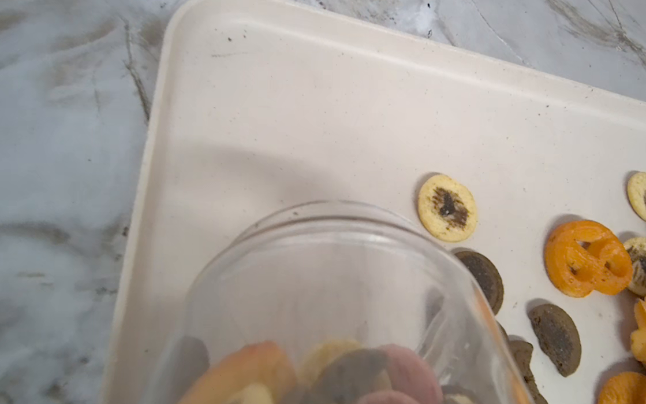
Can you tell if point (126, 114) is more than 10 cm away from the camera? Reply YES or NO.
YES.
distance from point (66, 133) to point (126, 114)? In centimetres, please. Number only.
2.1
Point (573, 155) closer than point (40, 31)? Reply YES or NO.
NO.
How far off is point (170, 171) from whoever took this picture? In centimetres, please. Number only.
14.9
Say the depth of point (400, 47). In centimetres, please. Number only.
20.0
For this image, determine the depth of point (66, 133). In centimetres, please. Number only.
14.8
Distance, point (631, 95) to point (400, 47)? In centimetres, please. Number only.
18.3
